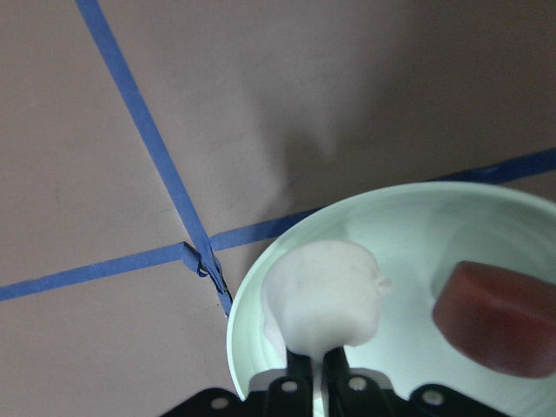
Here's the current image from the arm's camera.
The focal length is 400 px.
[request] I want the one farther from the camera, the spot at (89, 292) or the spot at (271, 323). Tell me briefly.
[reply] The spot at (89, 292), I'd say.
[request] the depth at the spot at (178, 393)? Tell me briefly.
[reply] Somewhere near 10.4 inches.
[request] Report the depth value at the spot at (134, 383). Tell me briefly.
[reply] Roughly 10.5 inches from the viewpoint.
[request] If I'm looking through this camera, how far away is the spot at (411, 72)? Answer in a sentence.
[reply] The spot at (411, 72) sits about 6.9 inches away.
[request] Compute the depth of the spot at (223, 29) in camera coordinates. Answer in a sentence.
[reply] That's 7.1 inches.
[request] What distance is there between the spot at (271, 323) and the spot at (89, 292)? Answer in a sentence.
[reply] It comes to 5.3 inches.
